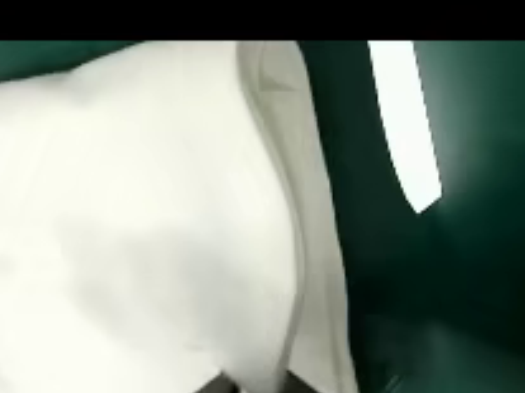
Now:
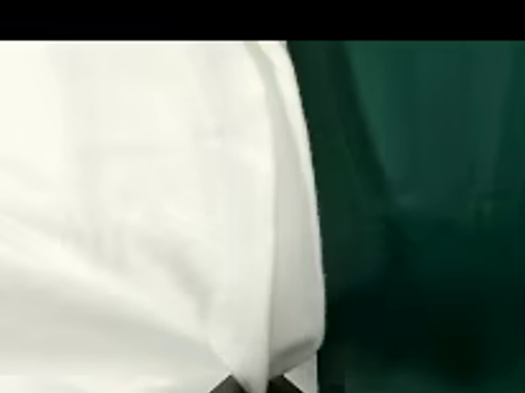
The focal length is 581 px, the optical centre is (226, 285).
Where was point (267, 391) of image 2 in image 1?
on the gripper
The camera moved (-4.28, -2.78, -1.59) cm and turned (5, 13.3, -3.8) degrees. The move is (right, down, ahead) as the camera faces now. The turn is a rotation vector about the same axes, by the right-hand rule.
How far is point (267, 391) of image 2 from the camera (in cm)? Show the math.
Match in image 1: it moves with the camera, so can't triangulate
Depth by eye ≈ 14.3 cm
